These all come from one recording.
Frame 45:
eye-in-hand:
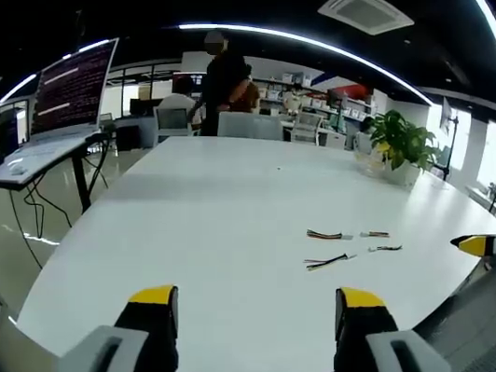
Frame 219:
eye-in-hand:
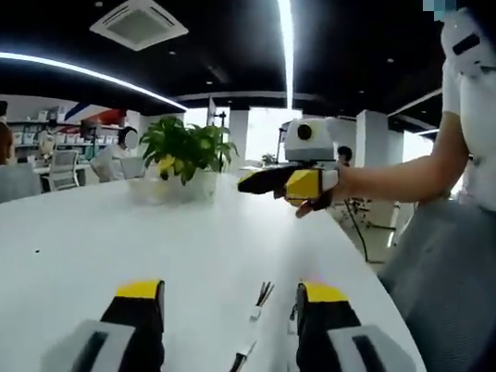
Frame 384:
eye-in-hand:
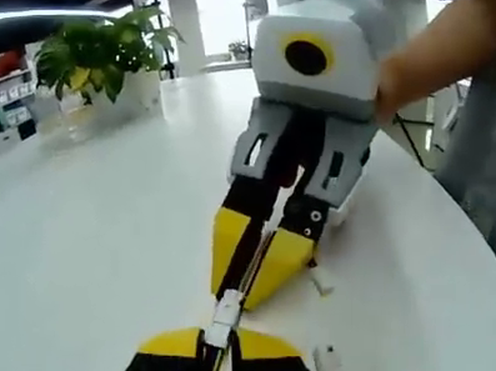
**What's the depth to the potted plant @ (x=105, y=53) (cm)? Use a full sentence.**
In this image, the depth of the potted plant @ (x=105, y=53) is roughly 48.5 cm.

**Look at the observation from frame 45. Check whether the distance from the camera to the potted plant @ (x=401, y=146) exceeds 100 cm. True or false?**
False.

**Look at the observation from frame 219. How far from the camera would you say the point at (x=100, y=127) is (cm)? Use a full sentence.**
The photo places the point at (x=100, y=127) at a depth of 329.6 cm.

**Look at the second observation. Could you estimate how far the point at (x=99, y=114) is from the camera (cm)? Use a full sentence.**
The estimated depth of the point at (x=99, y=114) from the camera is 443.5 cm.

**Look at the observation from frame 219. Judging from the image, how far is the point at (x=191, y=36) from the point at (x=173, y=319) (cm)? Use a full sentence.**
The point at (x=173, y=319) lies at a distance from the point at (x=191, y=36) of about 361.3 cm.

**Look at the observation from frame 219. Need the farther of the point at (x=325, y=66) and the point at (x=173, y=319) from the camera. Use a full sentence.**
Of the point at (x=325, y=66) and the point at (x=173, y=319), the one with the larger depth is the point at (x=325, y=66).

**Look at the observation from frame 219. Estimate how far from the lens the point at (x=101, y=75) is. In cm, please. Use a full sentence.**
The distance between the lens and the point at (x=101, y=75) is 283.9 cm.

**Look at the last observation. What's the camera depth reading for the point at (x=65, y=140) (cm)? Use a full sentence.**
Seen from the camera, the point at (x=65, y=140) lies at a depth of 54.8 cm.

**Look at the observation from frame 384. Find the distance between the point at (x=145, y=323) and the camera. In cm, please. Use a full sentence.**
Relative to the camera, the point at (x=145, y=323) sits at a depth of 12.7 cm.

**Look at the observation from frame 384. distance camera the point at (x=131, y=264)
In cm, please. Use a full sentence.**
Along the camera's viewing axis, the point at (x=131, y=264) is 17.1 cm out.

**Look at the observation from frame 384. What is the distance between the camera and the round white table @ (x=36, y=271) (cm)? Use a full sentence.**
Measured from the camera, the round white table @ (x=36, y=271) is 16.2 cm away.

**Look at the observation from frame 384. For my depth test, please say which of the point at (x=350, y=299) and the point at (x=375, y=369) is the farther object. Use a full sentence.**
Of the point at (x=350, y=299) and the point at (x=375, y=369), the one sitting further away is the point at (x=350, y=299).

